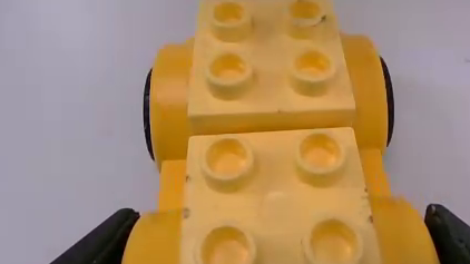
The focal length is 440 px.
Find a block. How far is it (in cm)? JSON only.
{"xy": [268, 71], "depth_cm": 8.8}
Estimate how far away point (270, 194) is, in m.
0.074
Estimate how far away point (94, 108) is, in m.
0.140
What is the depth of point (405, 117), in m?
0.133
